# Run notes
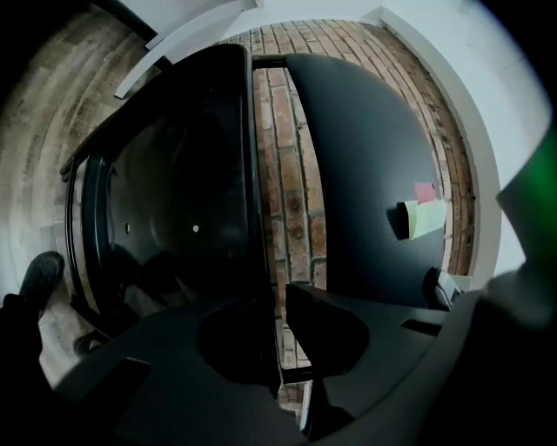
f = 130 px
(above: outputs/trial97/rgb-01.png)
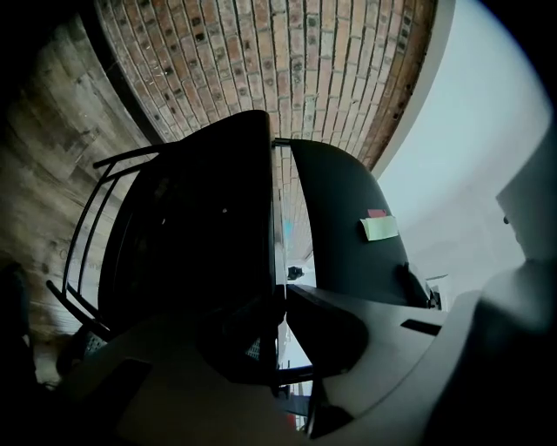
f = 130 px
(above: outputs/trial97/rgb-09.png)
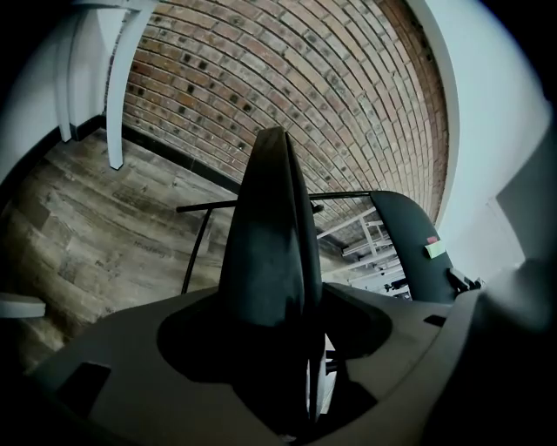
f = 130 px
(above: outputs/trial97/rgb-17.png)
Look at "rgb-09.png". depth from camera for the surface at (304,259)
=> ~160.0 inches
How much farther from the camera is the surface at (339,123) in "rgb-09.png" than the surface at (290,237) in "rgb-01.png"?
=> 9.0 inches
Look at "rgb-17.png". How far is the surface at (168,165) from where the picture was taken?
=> ~23.4 inches
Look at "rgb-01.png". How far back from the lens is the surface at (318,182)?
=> ~12.0 inches
